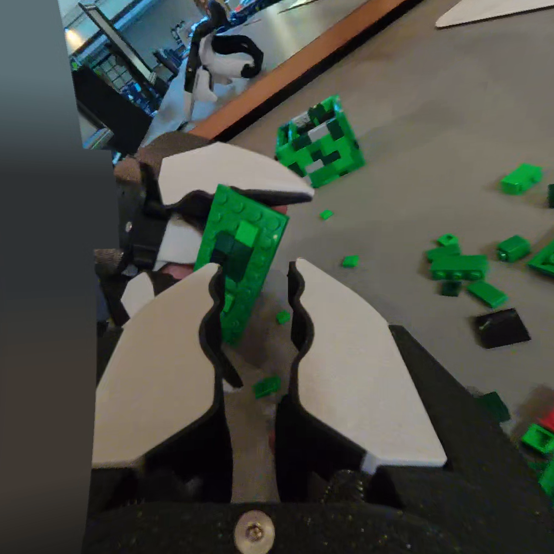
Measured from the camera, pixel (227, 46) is 657 mm away.
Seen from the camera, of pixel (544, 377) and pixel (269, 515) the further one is pixel (544, 377).
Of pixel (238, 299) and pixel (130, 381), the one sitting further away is pixel (238, 299).
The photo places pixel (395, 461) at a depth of 63 mm.
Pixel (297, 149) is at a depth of 311 mm.
